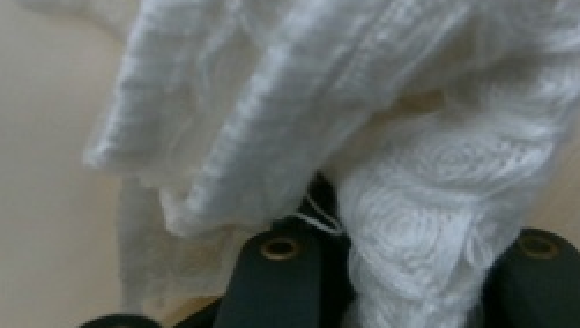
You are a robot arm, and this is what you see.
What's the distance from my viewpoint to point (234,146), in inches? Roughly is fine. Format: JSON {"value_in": 3}
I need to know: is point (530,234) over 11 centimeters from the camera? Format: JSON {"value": false}
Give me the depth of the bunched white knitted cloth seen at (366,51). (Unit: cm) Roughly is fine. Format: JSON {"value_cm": 6}
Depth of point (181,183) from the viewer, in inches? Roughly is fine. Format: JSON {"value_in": 3}
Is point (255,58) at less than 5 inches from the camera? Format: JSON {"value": true}
